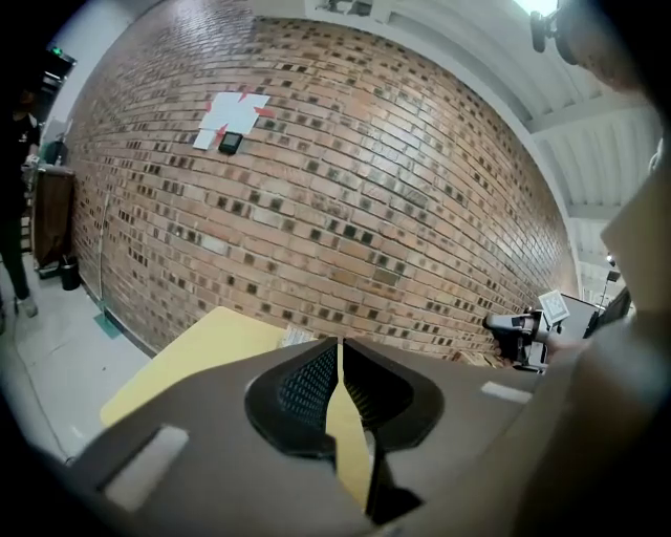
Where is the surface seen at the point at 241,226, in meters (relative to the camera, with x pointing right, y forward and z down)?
(-0.380, 0.567, -0.153)

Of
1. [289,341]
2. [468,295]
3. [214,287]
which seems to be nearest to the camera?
[289,341]

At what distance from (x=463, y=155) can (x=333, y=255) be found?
845mm

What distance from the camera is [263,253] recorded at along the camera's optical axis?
597mm

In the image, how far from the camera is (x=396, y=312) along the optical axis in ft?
2.317

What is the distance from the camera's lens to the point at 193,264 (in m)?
0.571

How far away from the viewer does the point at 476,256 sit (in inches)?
27.53

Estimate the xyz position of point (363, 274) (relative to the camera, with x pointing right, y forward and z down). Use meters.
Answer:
(0.109, 0.653, 0.041)

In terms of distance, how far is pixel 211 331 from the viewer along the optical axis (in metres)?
0.456

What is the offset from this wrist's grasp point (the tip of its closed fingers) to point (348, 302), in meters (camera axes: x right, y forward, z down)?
(0.041, 0.562, 0.112)

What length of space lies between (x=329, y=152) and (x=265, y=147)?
0.846 feet

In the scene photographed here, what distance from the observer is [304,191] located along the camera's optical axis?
1.860 ft

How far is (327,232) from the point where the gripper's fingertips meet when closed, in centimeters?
52.9

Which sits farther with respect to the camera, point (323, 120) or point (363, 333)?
point (363, 333)

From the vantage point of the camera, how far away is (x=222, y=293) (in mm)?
610

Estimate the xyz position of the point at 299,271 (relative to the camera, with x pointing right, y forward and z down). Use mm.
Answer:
(-152, 625, 27)

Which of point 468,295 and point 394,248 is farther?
point 468,295

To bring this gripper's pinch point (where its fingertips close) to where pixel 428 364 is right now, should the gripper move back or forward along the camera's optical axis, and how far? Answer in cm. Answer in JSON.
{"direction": "back", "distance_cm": 4.6}

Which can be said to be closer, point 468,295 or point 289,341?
point 289,341

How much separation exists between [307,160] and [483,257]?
40.23 inches

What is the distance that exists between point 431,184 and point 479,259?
508 mm

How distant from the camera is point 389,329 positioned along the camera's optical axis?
72.3 cm

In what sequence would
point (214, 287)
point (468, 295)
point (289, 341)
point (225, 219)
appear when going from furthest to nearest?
point (468, 295), point (214, 287), point (225, 219), point (289, 341)

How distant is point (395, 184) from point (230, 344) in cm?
87.4

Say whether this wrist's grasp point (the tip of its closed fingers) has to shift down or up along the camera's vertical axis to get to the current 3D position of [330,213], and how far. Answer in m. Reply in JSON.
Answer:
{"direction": "up", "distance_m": 0.250}

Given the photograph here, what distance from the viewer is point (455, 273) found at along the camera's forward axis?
2.304 feet

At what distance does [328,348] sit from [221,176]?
2.478 feet
